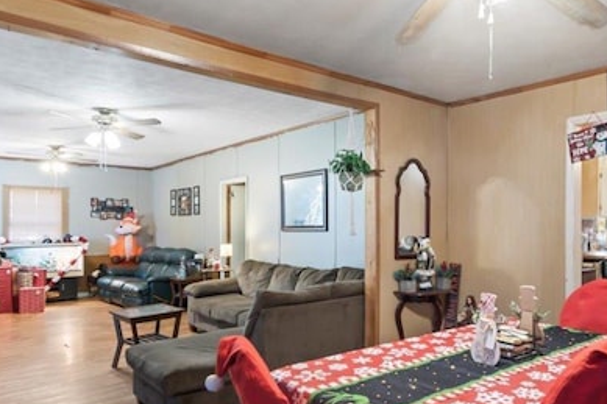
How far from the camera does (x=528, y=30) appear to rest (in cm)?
263

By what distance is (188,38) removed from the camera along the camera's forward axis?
9.71ft

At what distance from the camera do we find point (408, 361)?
5.72 feet

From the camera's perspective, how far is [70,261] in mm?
8680

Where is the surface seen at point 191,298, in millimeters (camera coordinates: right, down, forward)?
(-1363, 1226, 6081)

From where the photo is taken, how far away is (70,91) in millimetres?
4515

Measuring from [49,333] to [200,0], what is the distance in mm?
4931

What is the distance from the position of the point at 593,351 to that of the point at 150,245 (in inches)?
377

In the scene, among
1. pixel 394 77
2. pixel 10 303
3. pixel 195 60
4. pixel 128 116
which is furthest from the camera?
pixel 10 303

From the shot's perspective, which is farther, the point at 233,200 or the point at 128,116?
the point at 233,200

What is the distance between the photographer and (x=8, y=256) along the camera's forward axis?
327 inches

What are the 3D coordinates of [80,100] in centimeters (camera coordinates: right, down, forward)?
(-205, -93, 484)

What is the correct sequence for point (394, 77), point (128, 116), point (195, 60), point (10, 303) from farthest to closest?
point (10, 303)
point (128, 116)
point (394, 77)
point (195, 60)

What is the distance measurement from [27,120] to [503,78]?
510cm

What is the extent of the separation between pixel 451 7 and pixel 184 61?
1.57m

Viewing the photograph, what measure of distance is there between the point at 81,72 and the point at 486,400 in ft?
12.5

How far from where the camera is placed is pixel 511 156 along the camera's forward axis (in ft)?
12.3

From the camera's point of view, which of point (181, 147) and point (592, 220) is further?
point (181, 147)

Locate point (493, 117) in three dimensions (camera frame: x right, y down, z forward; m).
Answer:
(1.65, -0.72, 3.91)

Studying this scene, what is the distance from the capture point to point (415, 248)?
391 centimetres

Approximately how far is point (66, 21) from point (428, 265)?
9.50 ft

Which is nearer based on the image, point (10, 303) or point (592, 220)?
point (592, 220)

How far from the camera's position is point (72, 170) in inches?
366
